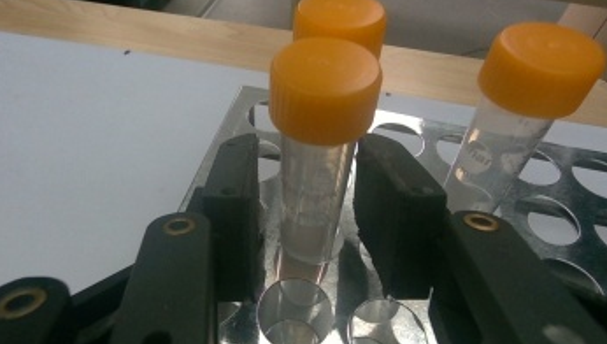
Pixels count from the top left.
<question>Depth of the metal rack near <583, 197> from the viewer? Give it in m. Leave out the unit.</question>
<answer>0.130</answer>
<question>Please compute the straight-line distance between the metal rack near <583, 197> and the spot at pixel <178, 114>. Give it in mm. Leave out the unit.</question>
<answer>215</answer>
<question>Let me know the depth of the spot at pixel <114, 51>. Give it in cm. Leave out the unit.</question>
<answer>28.6</answer>
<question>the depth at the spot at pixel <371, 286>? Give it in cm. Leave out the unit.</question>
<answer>9.3</answer>
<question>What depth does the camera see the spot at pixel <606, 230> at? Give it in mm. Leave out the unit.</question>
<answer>124</answer>
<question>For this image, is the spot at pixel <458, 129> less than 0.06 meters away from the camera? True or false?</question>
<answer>false</answer>
